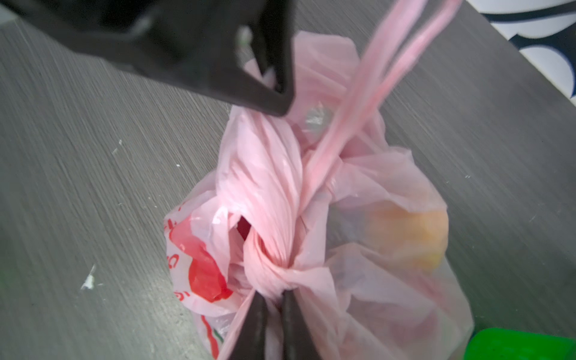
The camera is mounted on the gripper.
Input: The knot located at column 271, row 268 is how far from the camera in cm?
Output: 8.3
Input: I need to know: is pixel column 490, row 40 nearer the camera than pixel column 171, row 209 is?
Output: no
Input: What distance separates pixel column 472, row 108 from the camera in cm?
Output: 26.7
